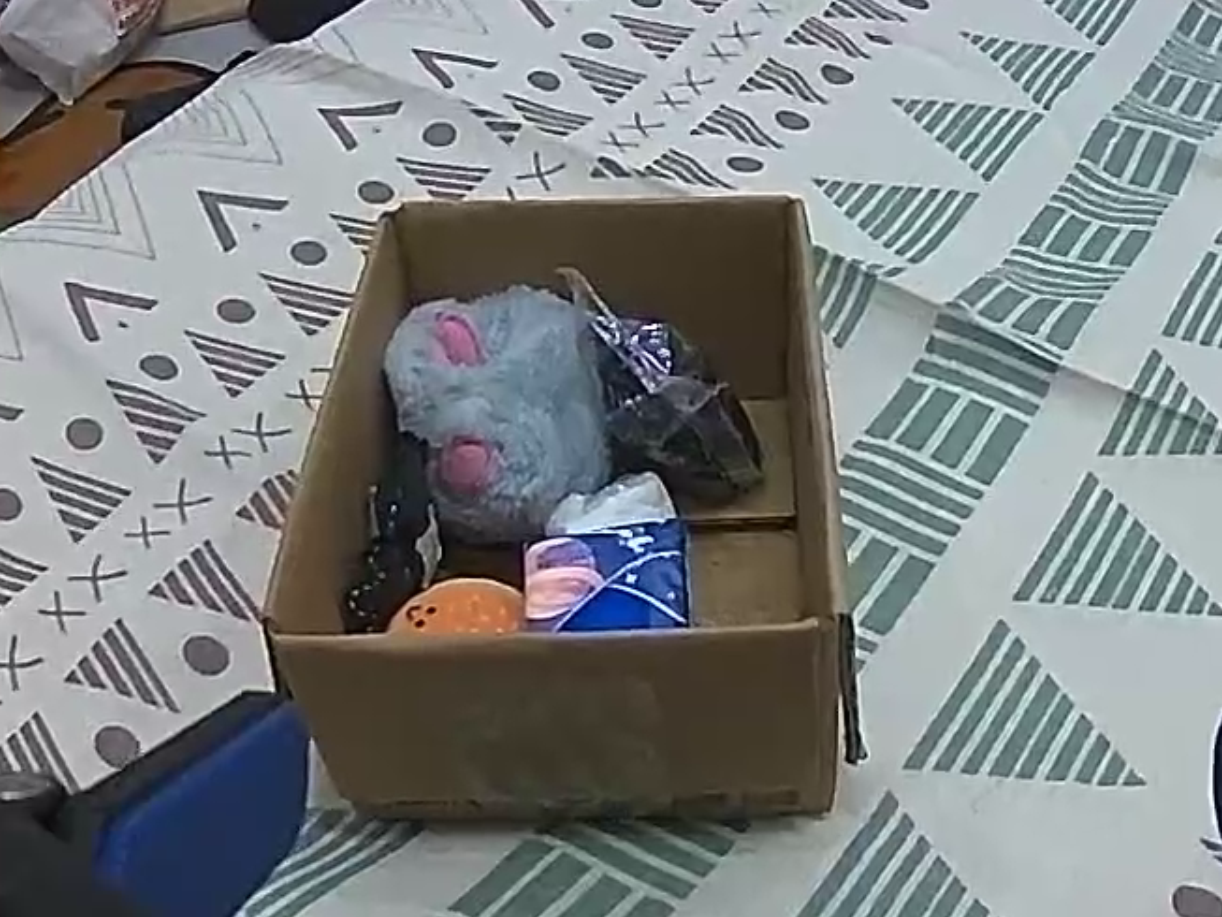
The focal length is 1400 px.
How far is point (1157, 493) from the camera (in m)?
0.521
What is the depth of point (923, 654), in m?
0.463
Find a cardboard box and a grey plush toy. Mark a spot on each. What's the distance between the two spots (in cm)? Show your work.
Cardboard box: at (723, 715), depth ≈ 36.3 cm
Grey plush toy: at (494, 378), depth ≈ 45.1 cm
Offset across the image ≈ 11.8 cm
Depth offset = 45.1 - 36.3 = 8.8 cm
Straight-line distance = √(offset across the image² + depth offset²) = √(11.8² + 8.8²) = 14.7 cm
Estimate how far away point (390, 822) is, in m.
0.398
